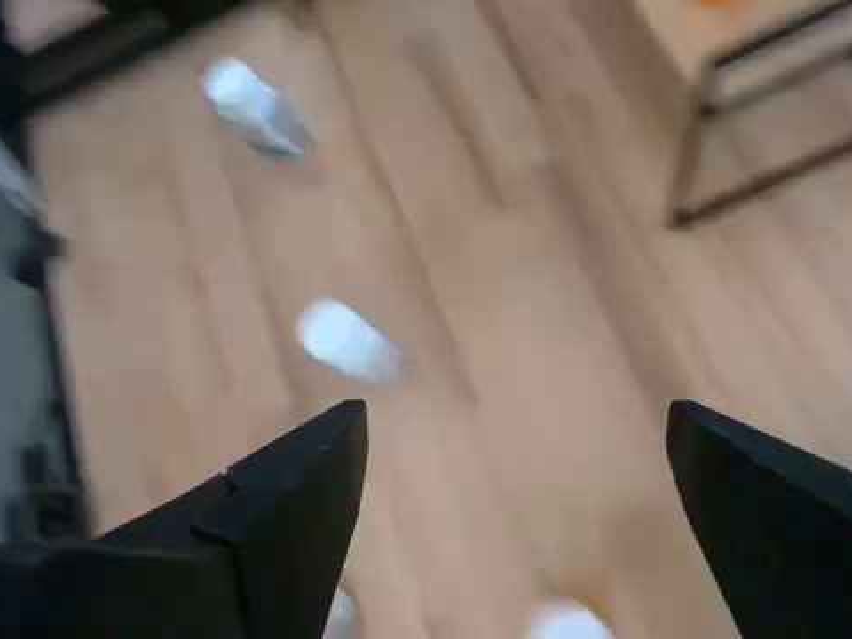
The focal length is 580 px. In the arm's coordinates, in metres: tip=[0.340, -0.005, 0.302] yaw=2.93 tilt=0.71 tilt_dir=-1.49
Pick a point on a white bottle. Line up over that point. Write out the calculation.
White bottle: at (251, 105)
Spot straight below the gripper: (591, 485)
Gap right in the picture ≈ -0.246 m
Gap up in the picture ≈ 0.291 m
Picture right, in the arm's axes = (cos(yaw), sin(yaw)) = (cos(2.93), sin(2.93)) = (-0.978, 0.210)
Picture up, in the arm's axes = (-sin(yaw), cos(yaw)) = (-0.210, -0.978)
Move = gap right × picture right + gap up × picture up = -0.246 × (-0.978, 0.210) + 0.291 × (-0.210, -0.978) = (0.179, -0.336) m
Goal = tip + move = (0.340, -0.005) + (0.179, -0.336) = (0.519, -0.341) m
Distance to move = √(0.179² + (-0.336)²) = 0.381 m
Lined up before moving (within 0.02 m)? 0.381 ≥ 0.02, so no
